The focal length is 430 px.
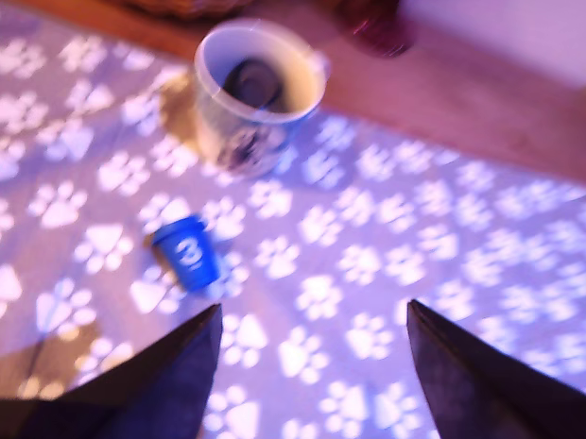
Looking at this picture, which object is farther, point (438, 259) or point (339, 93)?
point (339, 93)

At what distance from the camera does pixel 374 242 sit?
13.25 inches

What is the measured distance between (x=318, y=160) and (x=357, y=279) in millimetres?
107

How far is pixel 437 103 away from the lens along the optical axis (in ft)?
1.461

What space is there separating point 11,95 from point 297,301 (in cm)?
24.3

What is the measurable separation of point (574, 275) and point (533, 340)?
0.092 meters

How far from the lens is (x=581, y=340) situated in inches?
13.94

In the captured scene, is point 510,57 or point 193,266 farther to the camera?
point 510,57

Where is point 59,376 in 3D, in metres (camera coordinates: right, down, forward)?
(-0.126, 0.085, 0.232)

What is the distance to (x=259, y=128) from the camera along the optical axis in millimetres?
268

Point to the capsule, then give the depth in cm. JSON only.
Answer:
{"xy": [188, 252], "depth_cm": 25.7}

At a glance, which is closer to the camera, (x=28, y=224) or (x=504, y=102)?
(x=28, y=224)

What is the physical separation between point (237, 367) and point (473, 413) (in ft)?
0.646

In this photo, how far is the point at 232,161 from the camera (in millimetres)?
307

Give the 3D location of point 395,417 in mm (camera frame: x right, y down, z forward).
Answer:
(67, 129, 278)

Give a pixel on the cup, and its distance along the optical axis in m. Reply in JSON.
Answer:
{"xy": [257, 92], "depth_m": 0.308}

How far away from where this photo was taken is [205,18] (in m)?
0.396

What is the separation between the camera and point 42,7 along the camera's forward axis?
344 mm

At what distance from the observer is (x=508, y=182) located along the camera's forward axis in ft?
1.365
